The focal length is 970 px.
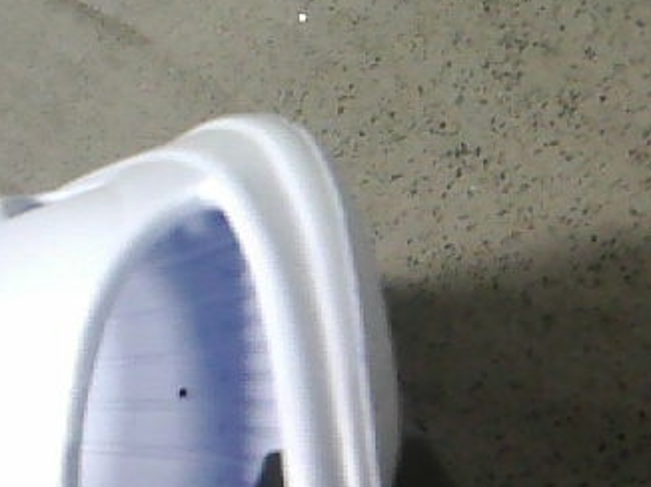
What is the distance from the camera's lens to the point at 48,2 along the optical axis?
75.9 cm

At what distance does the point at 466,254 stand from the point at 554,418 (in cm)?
6.9

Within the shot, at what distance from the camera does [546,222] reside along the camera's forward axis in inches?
11.63

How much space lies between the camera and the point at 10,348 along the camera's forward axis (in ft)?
0.385

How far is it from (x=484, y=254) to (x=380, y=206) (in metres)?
0.060

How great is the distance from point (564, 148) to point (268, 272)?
22.2 centimetres

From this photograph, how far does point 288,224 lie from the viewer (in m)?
0.104

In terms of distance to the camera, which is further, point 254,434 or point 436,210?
point 436,210

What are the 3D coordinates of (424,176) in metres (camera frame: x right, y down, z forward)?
(0.035, -0.024, 0.347)

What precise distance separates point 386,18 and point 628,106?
144mm

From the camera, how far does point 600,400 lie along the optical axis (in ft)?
0.835

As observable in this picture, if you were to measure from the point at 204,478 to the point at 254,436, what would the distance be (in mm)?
10

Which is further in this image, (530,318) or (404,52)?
(404,52)

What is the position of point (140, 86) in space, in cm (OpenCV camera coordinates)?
(-10.6, -9.0, 56.6)

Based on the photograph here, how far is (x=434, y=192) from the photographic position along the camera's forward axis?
33.9cm

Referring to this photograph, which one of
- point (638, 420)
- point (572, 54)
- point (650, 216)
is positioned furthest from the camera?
point (572, 54)

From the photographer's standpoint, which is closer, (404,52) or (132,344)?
(132,344)

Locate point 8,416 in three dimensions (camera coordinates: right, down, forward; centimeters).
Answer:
(-3.6, 2.0, 11.4)

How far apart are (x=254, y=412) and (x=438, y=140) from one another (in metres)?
0.220

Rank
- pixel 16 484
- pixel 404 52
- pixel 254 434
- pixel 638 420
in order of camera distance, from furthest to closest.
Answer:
1. pixel 404 52
2. pixel 638 420
3. pixel 254 434
4. pixel 16 484

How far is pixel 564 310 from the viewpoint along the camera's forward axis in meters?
0.276

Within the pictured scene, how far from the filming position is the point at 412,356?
0.311 meters

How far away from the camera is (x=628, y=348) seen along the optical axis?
0.838 ft
